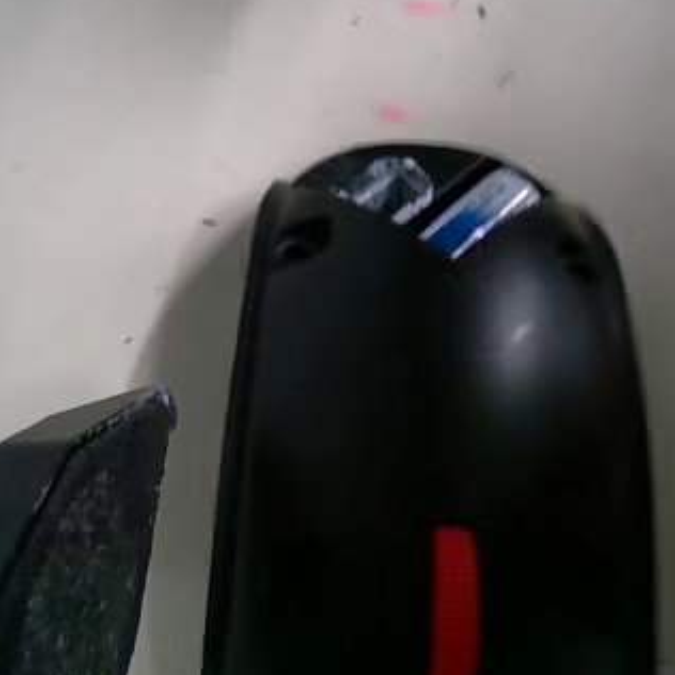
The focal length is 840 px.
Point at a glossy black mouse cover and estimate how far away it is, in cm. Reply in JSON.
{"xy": [432, 592], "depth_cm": 10.0}
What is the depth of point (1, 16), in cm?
17.7
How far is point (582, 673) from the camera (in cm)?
10.2
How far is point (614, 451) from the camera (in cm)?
11.9
